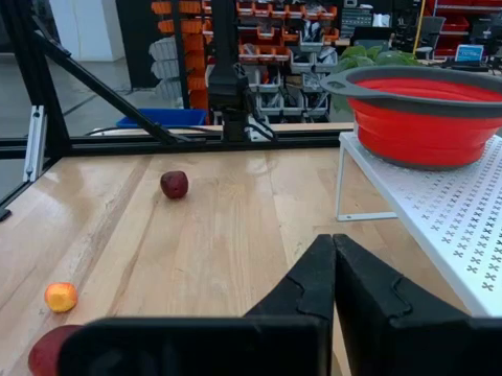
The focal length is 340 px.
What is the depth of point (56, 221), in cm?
49.1
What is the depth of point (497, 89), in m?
0.388
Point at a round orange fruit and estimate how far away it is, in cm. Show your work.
Pixel: (60, 292)
Endpoints: (61, 282), (61, 311)
Size in pixels = 311 - 282 = 29 px
Physical size ≈ 2.9 cm
Depth = focal length * physical size / size in pixels = 340 * 2.9 / 29 = 34.0 cm
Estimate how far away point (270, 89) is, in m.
2.304
